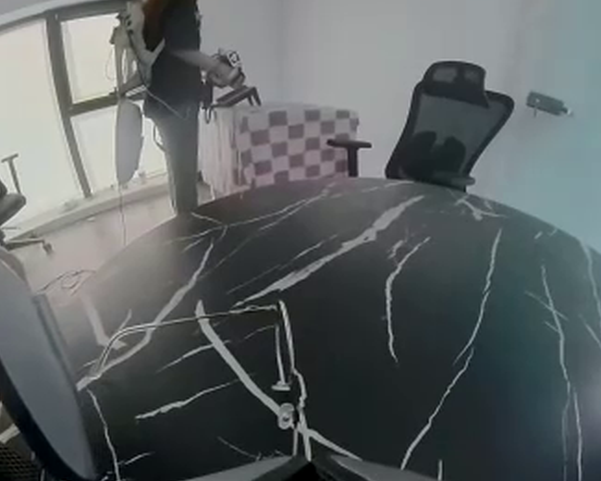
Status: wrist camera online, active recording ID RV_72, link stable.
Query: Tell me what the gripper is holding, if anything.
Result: The gripper does not appear to be holding anything.
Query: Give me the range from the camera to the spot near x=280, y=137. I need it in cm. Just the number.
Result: 129.2
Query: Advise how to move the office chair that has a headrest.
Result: Push it gently by the backrest.
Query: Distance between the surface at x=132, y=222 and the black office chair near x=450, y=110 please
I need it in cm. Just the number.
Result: 232.3
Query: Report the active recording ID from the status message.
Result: The active recording ID is RV_72.
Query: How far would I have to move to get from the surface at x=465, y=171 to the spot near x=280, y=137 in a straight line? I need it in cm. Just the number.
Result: 85.3
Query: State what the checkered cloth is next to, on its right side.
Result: The checkered cloth is next to a black office chair with a headrest.
